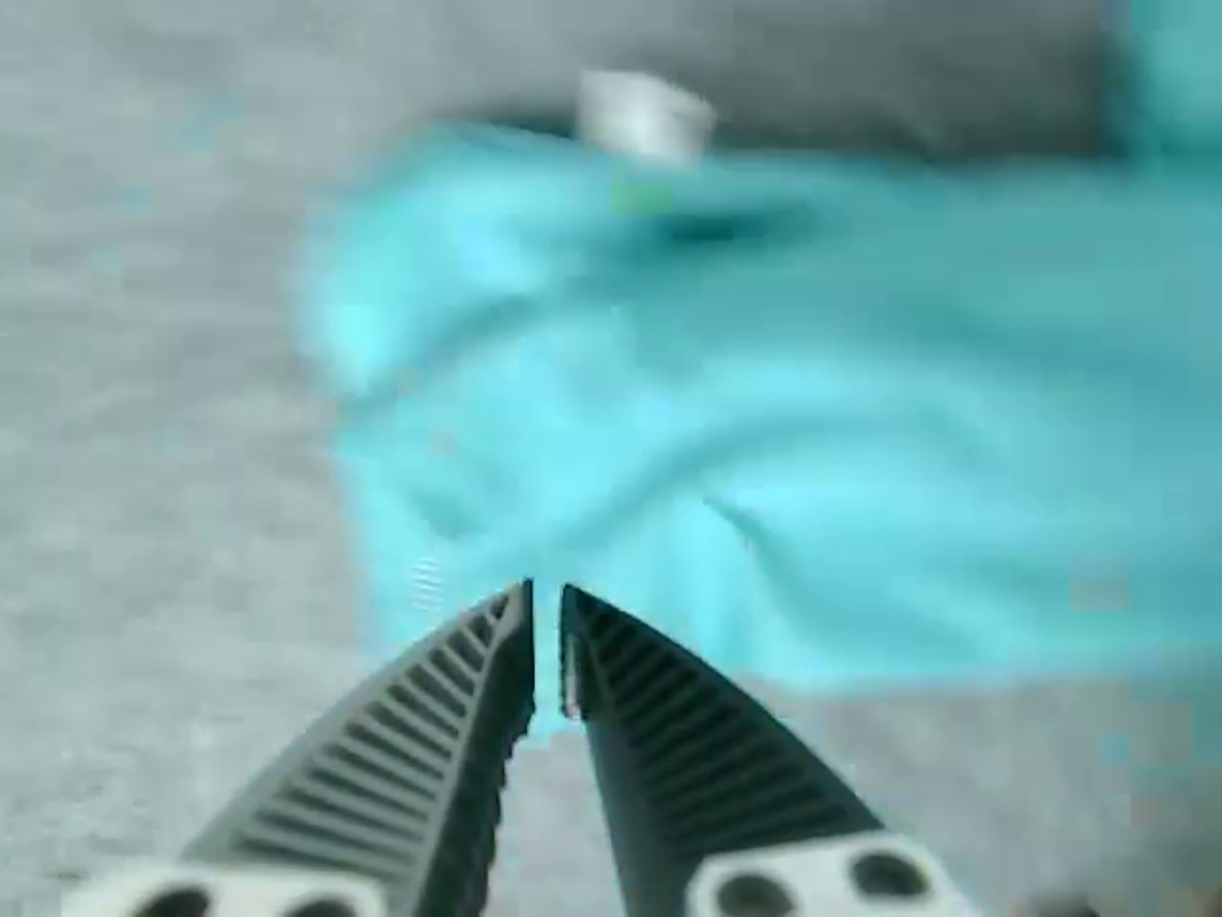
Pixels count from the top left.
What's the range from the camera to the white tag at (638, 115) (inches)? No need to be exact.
About 7 in
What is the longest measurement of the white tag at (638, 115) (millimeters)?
About 27 mm
